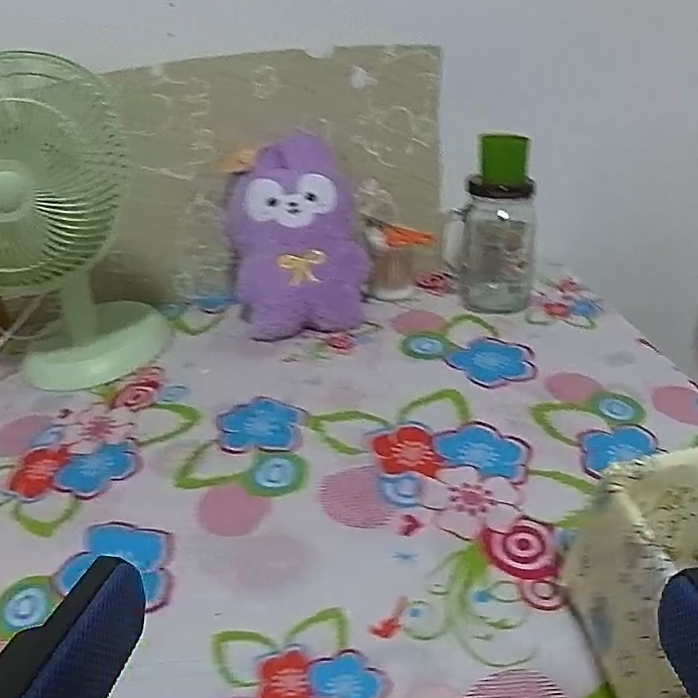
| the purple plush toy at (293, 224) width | 12.8cm |
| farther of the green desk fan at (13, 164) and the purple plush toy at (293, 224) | the purple plush toy |
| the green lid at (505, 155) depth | 58.3cm |
